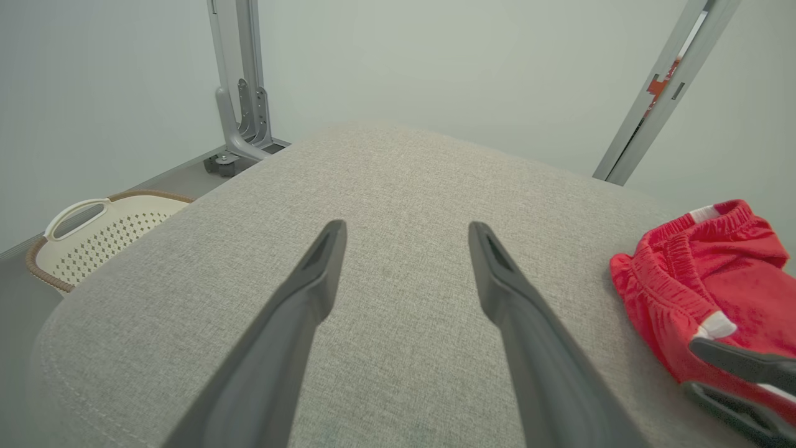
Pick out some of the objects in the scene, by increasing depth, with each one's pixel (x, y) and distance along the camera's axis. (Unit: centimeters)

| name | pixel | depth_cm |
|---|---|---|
| beige plastic basket | [63, 262] | 50.7 |
| grey metal stand | [251, 139] | 99.8 |

